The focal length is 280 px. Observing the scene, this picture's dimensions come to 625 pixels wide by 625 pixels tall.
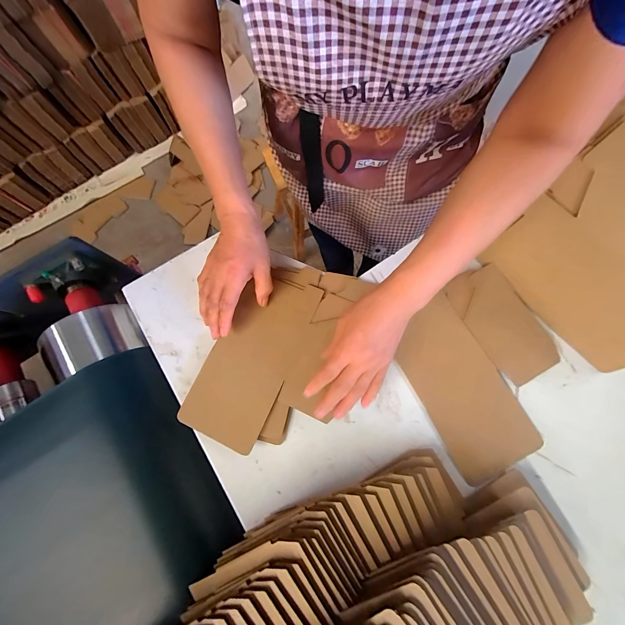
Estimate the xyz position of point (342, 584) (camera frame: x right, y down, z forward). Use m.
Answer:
(0.030, 0.272, 0.279)

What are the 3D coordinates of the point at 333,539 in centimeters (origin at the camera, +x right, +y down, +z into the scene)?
(2.2, 23.8, 29.3)

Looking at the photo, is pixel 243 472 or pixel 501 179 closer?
pixel 501 179

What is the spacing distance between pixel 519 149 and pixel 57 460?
65.0 centimetres

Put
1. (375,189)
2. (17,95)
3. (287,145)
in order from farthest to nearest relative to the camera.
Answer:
1. (17,95)
2. (375,189)
3. (287,145)

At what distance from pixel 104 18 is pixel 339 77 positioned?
4.881 feet

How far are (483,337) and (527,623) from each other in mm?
298

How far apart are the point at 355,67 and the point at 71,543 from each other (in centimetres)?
60.9

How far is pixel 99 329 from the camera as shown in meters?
0.451

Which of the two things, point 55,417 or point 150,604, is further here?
point 55,417

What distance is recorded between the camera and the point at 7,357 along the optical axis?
504mm

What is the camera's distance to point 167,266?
451 mm

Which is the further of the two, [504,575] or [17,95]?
[17,95]

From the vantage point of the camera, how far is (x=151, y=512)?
0.376 metres

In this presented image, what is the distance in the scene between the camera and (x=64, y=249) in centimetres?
47.7

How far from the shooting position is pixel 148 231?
1.430 metres

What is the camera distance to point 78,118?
1.301 m

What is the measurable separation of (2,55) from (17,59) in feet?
0.126

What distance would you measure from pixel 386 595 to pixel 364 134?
554mm

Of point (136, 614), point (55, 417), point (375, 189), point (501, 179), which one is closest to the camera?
point (501, 179)

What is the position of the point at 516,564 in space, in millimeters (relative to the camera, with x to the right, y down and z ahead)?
(212, 263, 291)

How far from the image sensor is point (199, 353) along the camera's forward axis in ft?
1.355

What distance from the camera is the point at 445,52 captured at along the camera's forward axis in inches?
8.06
